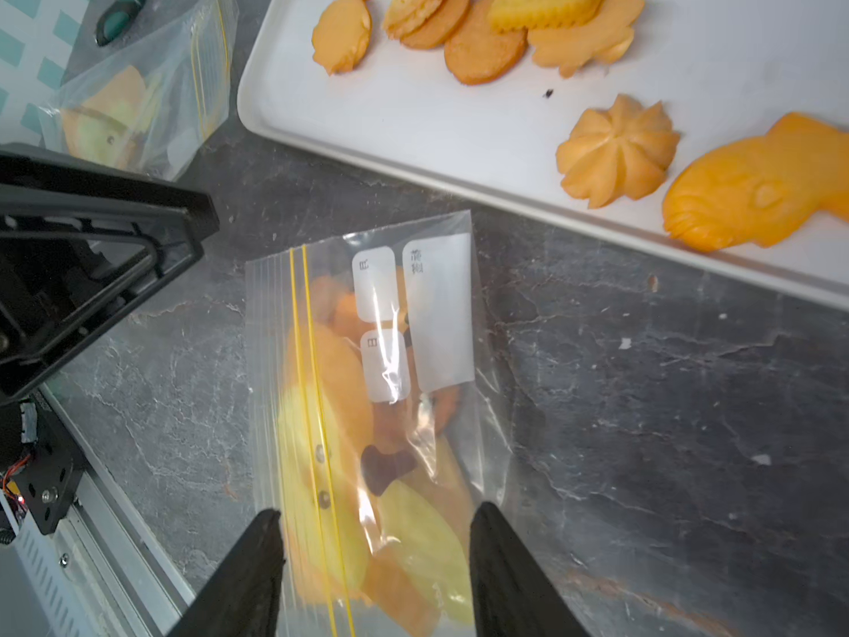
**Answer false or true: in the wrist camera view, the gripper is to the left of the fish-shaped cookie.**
True

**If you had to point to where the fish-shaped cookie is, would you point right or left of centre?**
Right

